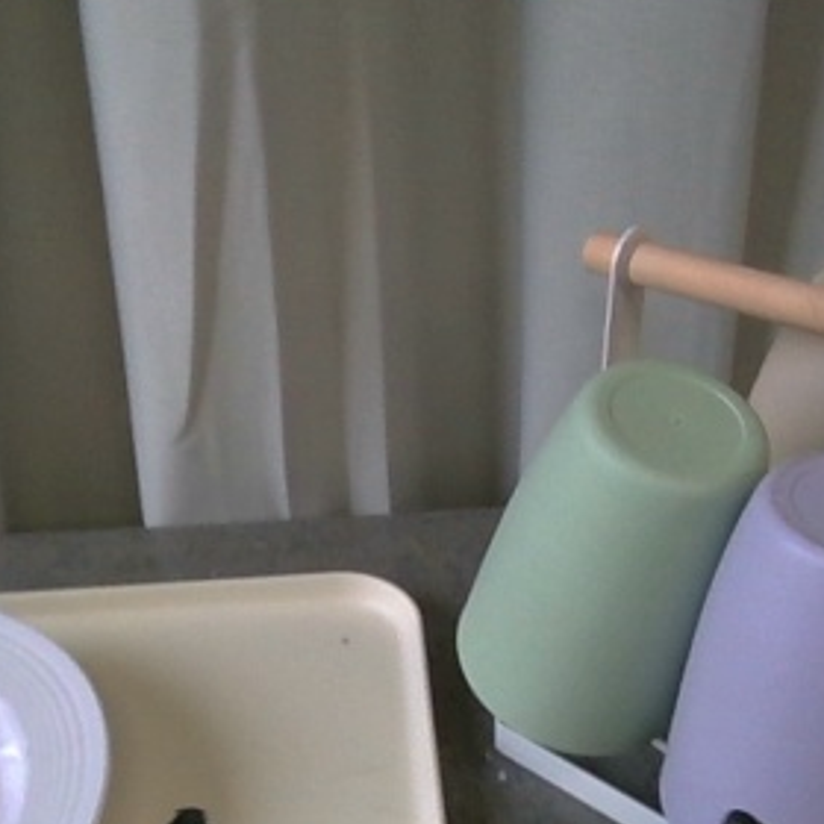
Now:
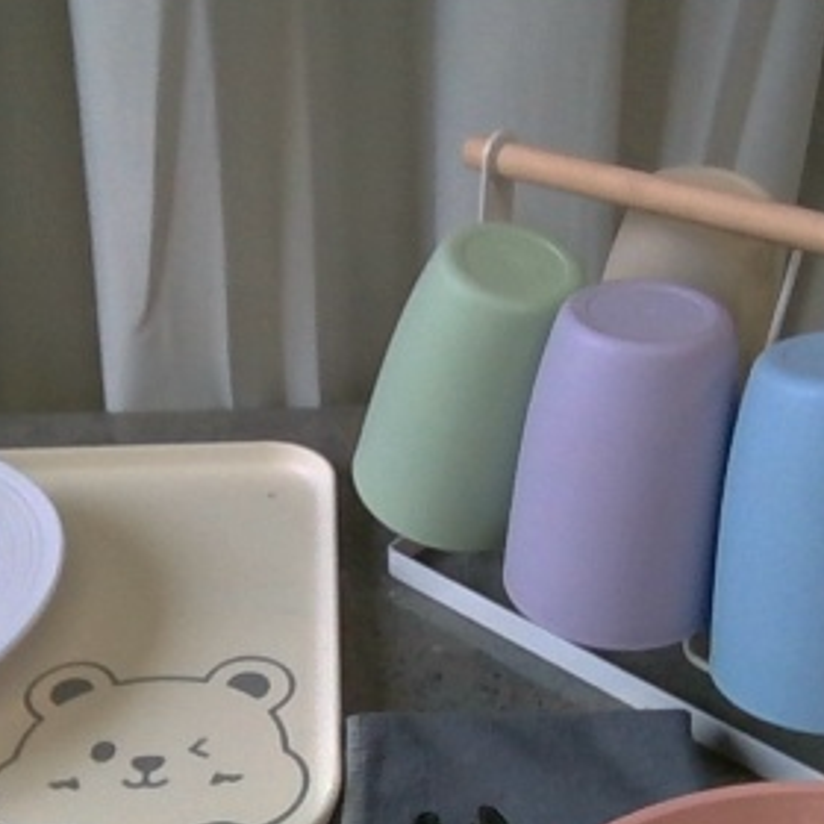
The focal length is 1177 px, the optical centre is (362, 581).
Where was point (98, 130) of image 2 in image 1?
[126, 221]
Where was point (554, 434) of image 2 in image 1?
[748, 663]
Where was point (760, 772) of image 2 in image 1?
out of view
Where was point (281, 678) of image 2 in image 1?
out of view
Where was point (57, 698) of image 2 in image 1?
out of view
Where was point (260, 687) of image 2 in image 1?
out of view
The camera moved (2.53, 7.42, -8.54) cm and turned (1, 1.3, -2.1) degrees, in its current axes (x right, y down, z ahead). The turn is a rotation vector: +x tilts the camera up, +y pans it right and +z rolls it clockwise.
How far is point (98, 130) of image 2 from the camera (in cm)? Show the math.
In image 1: (126, 221)
Lens distortion: small
With the camera's turn undone = (126, 221) rotated by (-1, -1.3, 2.1) degrees = (112, 233)
Parallax in y = 233 - 130 = 103 px
Pixels from centre = 233 - 581 = -348 px
Depth = (focal length * move down - pixels from centre * move ahead) / parallax = (1177 * 7.42 - (-348) * (-8.54)) / 103 = (8733.34 - 2971.92) / 103 = 5761.42 / 103 = 55.9 cm
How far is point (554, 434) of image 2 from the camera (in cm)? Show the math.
In image 1: (748, 663)
Lens distortion: small
With the camera's turn undone = (748, 663) rotated by (-1, -1.3, 2.1) degrees = (716, 697)
Parallax in y = 697 - 434 = 263 px
Pixels from centre = 697 - 581 = 116 px
Depth = (focal length * move down - pixels from centre * move ahead) / parallax = (1177 * 7.42 - 116 * (-8.54)) / 263 = (8733.34 - (-990.64)) / 263 = 9723.98 / 263 = 37.0 cm
